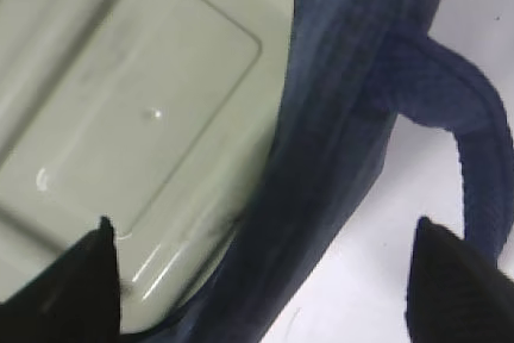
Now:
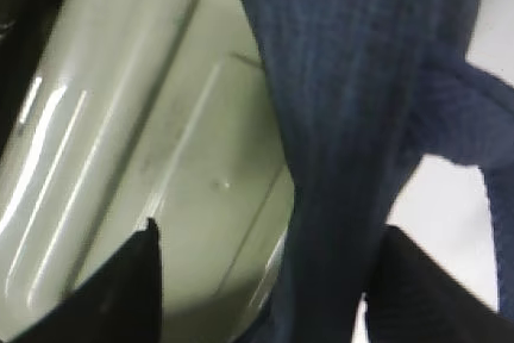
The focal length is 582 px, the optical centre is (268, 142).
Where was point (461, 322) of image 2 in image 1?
on the gripper
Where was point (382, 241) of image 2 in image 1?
on the gripper
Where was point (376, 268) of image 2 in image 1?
on the gripper
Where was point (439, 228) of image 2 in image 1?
out of view
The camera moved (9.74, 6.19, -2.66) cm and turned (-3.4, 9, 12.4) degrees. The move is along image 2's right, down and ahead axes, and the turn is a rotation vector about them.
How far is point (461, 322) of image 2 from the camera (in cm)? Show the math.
In image 1: it moves with the camera, so can't triangulate
Depth by eye ~ 8.2 cm
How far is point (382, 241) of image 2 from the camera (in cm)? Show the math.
In image 1: it moves with the camera, so can't triangulate
Depth by eye ~ 11.0 cm
